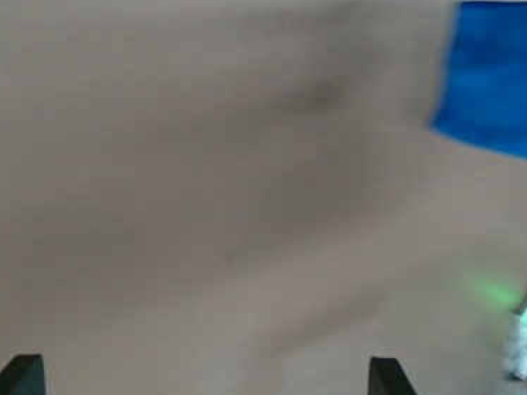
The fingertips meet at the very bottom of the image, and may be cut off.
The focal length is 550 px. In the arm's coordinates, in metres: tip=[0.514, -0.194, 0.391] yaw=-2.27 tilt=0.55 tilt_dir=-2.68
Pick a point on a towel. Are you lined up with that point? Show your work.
Towel: at (514, 99)
Where the gripper would land: (16, 145)
Error right in the picture ≈ 0.392 m
Error up in the picture ≈ 0.031 m
Picture right, in the arm's axes = (cos(yaw), sin(yaw)) = (cos(-2.27), sin(-2.27)) = (-0.644, -0.765)
Picture up, in the arm's axes = (-sin(yaw), cos(yaw)) = (0.765, -0.644)
Move = error right × picture right + error up × picture up = 0.392 × (-0.644, -0.765) + 0.031 × (0.765, -0.644) = (-0.229, -0.320) m
New position = tip + move = (0.514, -0.194) + (-0.229, -0.320) = (0.285, -0.514) m
Distance to move = √((-0.229)² + (-0.320)²) = 0.393 m
Lined up (within 0.02 m)? 0.393 ≥ 0.02, so no
